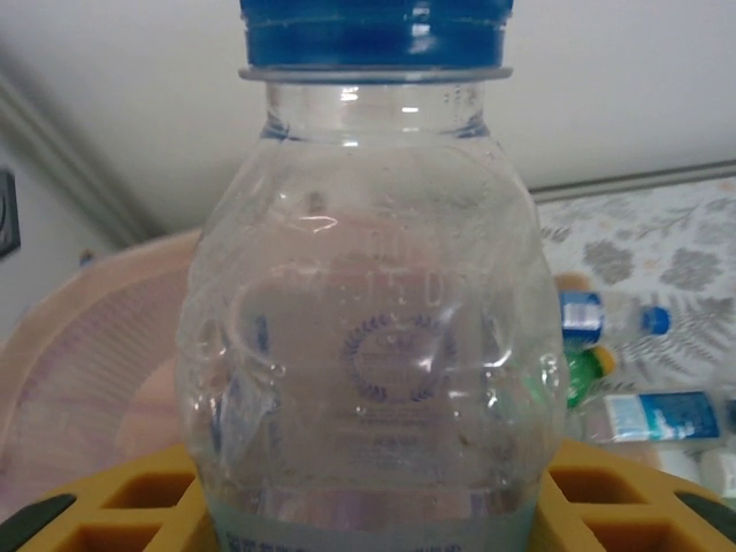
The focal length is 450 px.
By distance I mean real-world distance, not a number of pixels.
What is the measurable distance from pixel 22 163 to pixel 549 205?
608 millimetres

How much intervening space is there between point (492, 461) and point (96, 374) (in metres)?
0.28

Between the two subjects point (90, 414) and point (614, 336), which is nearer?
point (90, 414)

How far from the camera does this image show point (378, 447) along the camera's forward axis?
0.06m

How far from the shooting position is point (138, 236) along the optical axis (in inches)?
24.97

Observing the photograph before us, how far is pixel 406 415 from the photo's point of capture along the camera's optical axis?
6.4 cm

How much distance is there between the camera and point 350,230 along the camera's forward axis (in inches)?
3.68

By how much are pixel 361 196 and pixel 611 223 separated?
576mm

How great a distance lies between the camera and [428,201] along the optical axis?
0.305 feet

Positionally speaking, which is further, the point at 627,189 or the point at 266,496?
the point at 627,189

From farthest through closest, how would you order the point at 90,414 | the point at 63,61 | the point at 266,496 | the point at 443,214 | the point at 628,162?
the point at 628,162
the point at 63,61
the point at 90,414
the point at 443,214
the point at 266,496

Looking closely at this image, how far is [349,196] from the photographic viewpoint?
0.301 feet

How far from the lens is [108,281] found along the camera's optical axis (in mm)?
264

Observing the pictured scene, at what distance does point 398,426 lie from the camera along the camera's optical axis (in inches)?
2.49

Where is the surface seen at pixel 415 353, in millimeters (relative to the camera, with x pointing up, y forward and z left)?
(-11, 66, -8)

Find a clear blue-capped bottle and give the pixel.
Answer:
(374, 323)

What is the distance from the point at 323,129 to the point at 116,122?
0.52 metres

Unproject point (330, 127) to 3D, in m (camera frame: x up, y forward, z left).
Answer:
(0.028, 0.086, 0.006)
